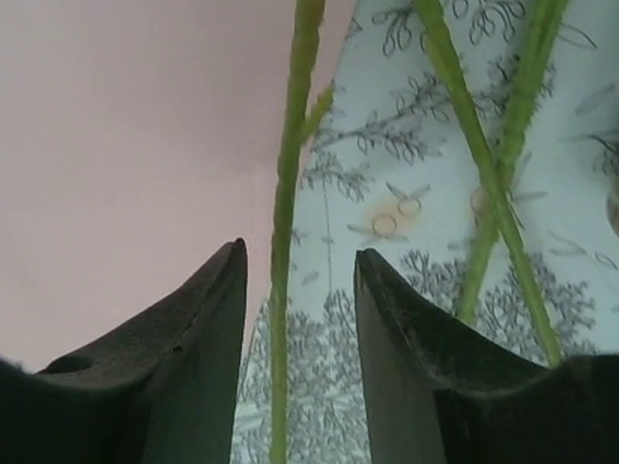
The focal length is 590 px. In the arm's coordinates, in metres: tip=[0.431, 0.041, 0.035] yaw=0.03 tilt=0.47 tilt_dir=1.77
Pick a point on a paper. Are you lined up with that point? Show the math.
Paper: at (57, 5)
Going straight down, the gripper lands at: (307, 219)
Offset right in the picture ≈ -0.063 m
Offset up in the picture ≈ 0.060 m
Picture right, in the arm's axes = (cos(yaw), sin(yaw)) = (cos(0.03), sin(0.03)) = (1.000, 0.030)
Picture up, in the arm's axes = (-sin(yaw), cos(yaw)) = (-0.030, 1.000)
Move = offset right · picture right + offset up · picture up = -0.063 · (1.000, 0.030) + 0.060 · (-0.030, 1.000) = (-0.065, 0.058) m
Goal = tip + move = (0.431, 0.041) + (-0.065, 0.058) = (0.366, 0.099) m
Length of the move = √((-0.065)² + 0.058²) = 0.087 m
Lined up (within 0.02 m)? 0.087 ≥ 0.02, so no
